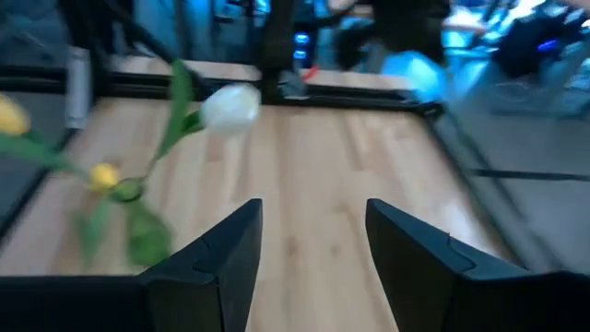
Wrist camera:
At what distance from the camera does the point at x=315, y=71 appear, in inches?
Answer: 30.6 in
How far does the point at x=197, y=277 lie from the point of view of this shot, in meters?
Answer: 0.056 m
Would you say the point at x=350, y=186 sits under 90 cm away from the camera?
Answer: Yes
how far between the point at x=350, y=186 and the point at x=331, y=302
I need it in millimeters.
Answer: 211 mm
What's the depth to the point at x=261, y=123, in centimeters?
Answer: 63.6 cm
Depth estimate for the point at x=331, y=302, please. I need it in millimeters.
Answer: 388 mm
